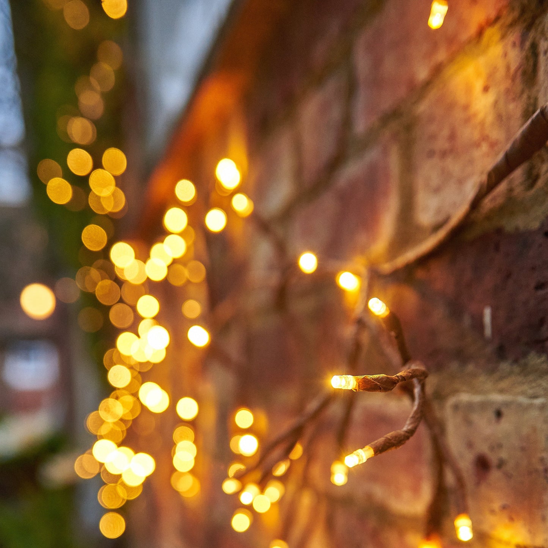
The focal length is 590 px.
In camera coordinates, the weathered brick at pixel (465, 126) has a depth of 0.319 m.
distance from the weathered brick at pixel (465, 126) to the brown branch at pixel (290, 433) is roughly 0.192 m
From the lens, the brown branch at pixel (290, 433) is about 0.330 m away.
